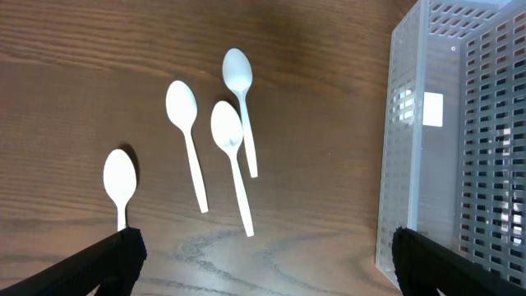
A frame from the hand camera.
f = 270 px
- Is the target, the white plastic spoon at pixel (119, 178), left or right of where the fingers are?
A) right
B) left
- B
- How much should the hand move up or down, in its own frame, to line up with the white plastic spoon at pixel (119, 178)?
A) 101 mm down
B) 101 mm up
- A
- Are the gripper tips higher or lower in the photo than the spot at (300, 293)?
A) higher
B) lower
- A
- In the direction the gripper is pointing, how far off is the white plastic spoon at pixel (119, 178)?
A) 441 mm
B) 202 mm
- B
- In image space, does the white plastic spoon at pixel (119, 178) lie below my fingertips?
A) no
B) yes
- A
